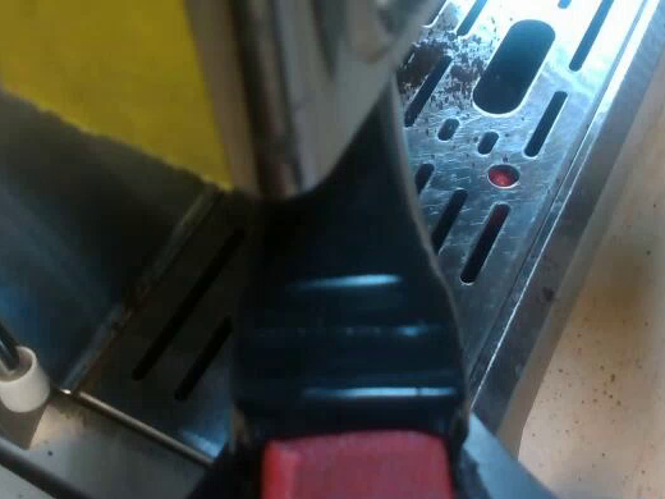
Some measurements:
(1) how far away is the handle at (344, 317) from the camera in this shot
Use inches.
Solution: Estimated at 3.6 in.
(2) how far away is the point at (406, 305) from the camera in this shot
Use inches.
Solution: Estimated at 3.7 in.
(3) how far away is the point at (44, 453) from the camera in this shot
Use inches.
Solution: Estimated at 9.3 in.
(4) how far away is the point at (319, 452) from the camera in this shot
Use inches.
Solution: Estimated at 3.4 in.
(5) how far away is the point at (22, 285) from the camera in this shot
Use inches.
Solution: Estimated at 8.2 in.
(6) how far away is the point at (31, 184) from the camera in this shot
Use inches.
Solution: Estimated at 7.7 in.
